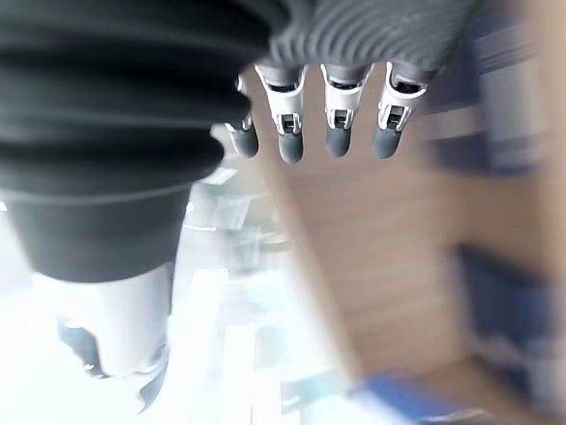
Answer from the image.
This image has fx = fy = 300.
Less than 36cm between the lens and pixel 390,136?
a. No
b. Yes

b

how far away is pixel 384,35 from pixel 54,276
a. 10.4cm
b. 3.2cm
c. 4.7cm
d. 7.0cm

a

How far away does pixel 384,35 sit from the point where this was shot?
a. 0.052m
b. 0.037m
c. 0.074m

c

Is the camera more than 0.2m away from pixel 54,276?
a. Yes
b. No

b

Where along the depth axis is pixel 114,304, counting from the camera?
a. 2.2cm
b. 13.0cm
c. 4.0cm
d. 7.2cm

d

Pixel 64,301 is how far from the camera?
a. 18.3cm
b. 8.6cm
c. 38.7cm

b

